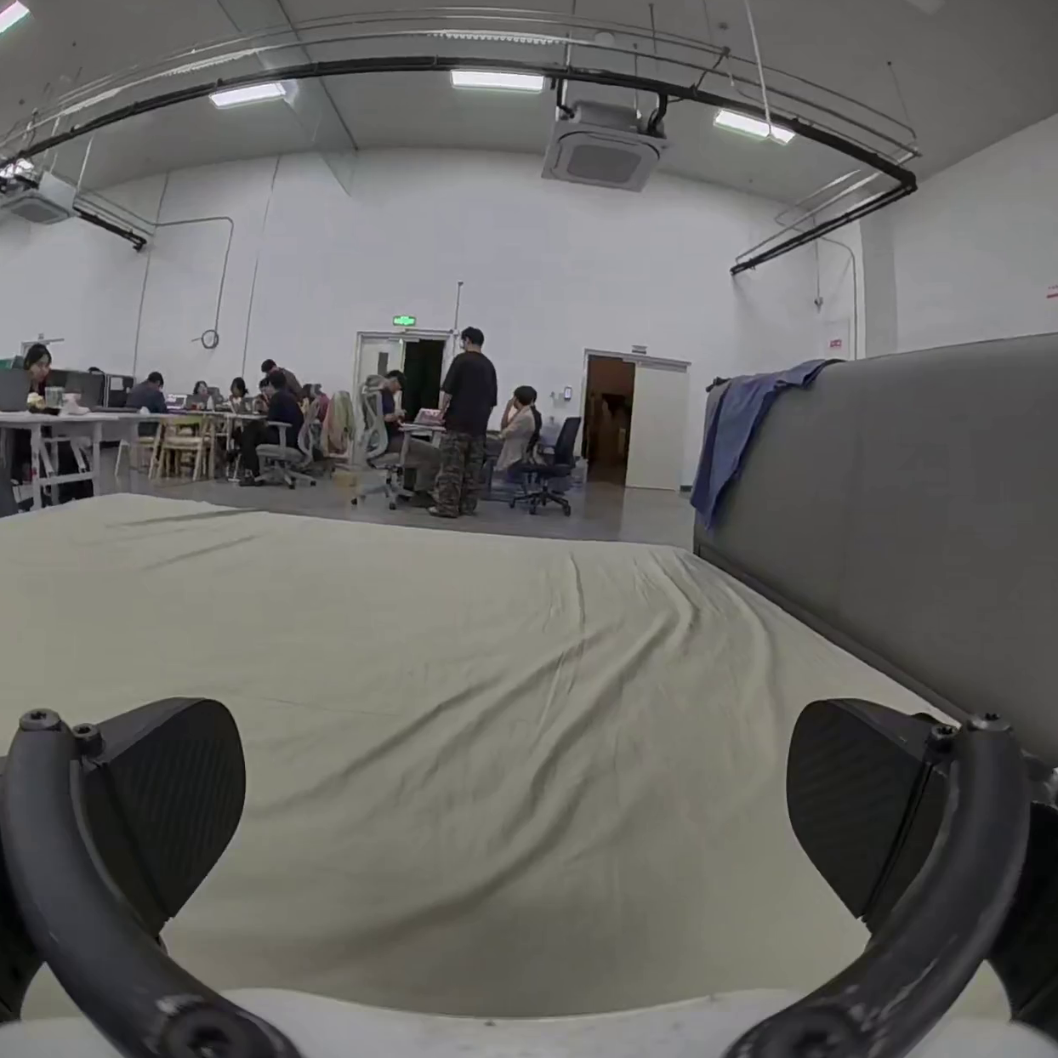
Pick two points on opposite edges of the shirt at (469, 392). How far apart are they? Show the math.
Real span ≈ 69.1 cm
Opposite edges: (469, 351), (469, 433)
Span in the image = 433 - 351 = 82 px
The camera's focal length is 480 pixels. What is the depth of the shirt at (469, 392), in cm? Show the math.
Depth = focal length · real span / span in the image = 480 · 69.1 / 82 = 404.5 cm
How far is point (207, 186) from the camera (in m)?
6.643
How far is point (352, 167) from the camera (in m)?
6.740
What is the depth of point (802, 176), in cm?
591.7
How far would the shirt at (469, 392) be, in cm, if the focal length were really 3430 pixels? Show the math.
Depth = focal length · real span / span in the image = 3430 · 69.1 / 82 = 2890.4 cm
